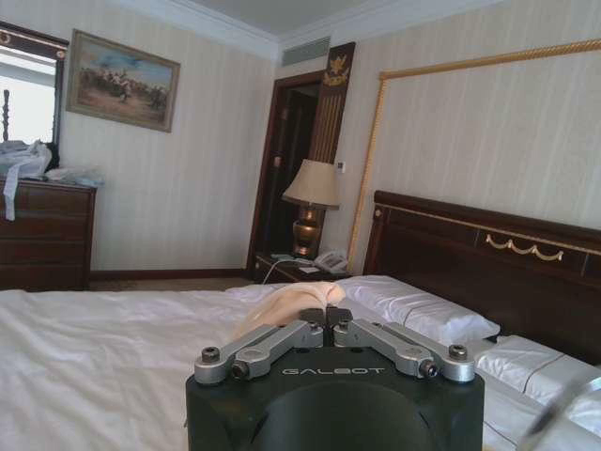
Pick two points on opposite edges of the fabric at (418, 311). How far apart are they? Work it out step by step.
Physical size ≈ 77.5 cm
Edge pixels: (342, 280), (483, 338)
Apparent size = √((483 - 342)² + (338 - 280)²) = 152 px
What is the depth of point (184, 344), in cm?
121.8
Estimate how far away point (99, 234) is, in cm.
318.0
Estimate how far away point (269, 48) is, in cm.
367.2
